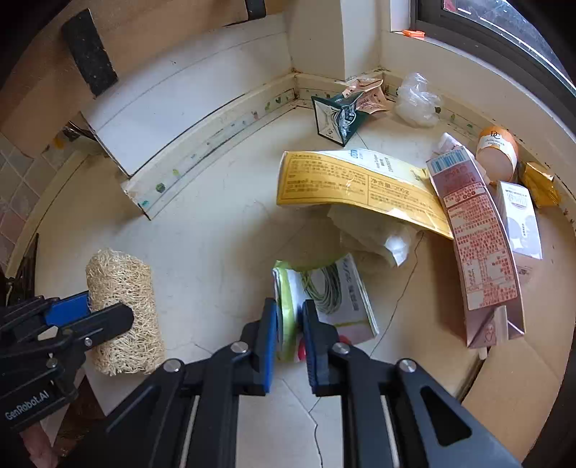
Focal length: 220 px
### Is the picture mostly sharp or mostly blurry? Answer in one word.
Sharp

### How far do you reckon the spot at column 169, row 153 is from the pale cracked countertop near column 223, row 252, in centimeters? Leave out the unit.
12.9

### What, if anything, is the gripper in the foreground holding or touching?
Its fingers are at a small white and green packet, which they seem to be touching or about to grasp.

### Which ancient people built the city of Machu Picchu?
The Inca

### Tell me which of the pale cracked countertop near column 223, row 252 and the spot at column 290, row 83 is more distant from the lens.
spot at column 290, row 83

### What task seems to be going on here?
The robot seems to be picking up a small packet from a cluttered surface.

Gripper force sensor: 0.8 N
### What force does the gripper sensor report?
0.8 N

